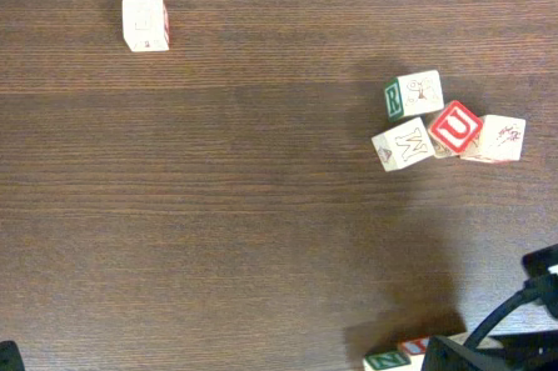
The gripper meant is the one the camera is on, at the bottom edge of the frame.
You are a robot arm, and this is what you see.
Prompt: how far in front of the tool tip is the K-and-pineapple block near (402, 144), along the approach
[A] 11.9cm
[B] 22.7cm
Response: [B] 22.7cm

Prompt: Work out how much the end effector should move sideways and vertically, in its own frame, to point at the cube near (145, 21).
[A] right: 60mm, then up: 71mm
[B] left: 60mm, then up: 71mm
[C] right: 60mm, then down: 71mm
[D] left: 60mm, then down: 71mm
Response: [B] left: 60mm, then up: 71mm

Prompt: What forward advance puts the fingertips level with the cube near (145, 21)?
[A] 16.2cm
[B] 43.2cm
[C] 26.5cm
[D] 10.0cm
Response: [C] 26.5cm

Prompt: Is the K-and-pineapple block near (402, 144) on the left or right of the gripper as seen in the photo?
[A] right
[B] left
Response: [A] right

